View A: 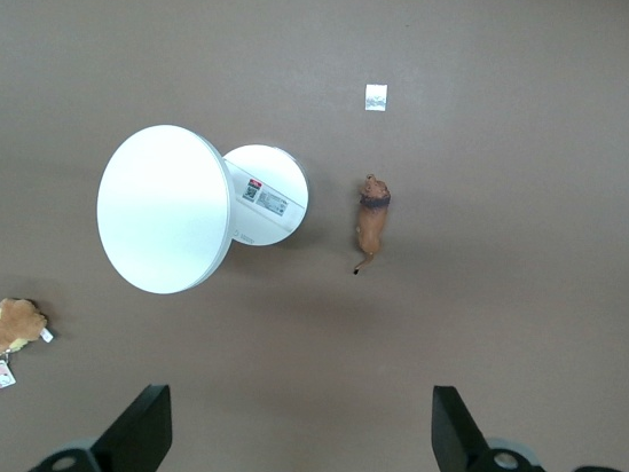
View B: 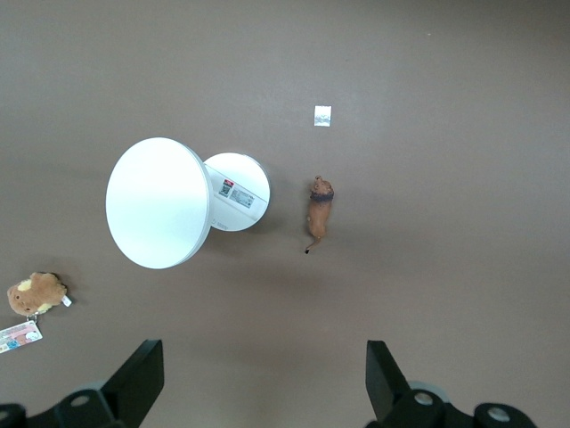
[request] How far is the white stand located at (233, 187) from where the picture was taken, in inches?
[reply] It's about 20.3 in away.
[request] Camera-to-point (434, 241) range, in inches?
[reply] Its depth is about 21.8 in.
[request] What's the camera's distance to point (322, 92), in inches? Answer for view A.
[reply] It's 20.4 in away.
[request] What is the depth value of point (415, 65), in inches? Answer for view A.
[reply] Around 20.0 in.
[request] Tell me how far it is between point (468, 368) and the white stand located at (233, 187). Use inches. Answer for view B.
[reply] I'd say 19.9 in.
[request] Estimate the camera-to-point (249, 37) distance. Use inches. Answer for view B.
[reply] About 19.8 in.
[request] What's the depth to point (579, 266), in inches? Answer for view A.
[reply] Approximately 21.4 in.
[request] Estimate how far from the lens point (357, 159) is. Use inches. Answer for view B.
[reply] It's roughly 21.0 in from the lens.
